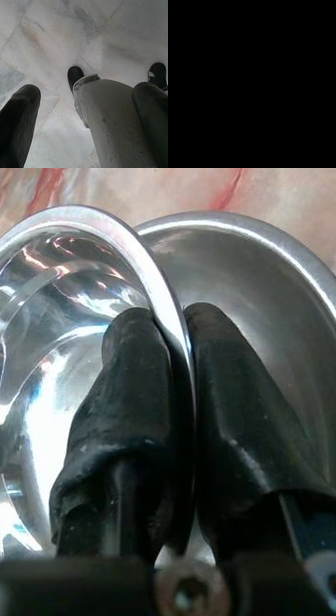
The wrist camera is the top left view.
Calculate the distance from the point at column 48, row 108 to the pale marble floor at pixel column 16, row 42.
=> That's roughly 29.2 cm.
How far does the camera sit from the pale marble floor at pixel column 16, row 42?
=> It's 53.9 cm away.
Guess how far the point at column 82, row 144 is from the lens.
=> About 62.3 cm.
How far into the scene is the point at column 42, row 10, counting from the camera?
=> Its depth is about 52.7 cm.
Which is at less depth: the point at column 108, row 147 or the point at column 48, row 108?
=> The point at column 108, row 147 is the nearer one.
Compute the depth of the point at column 137, row 15 in camera coordinates.
=> 56.3 cm, roughly.
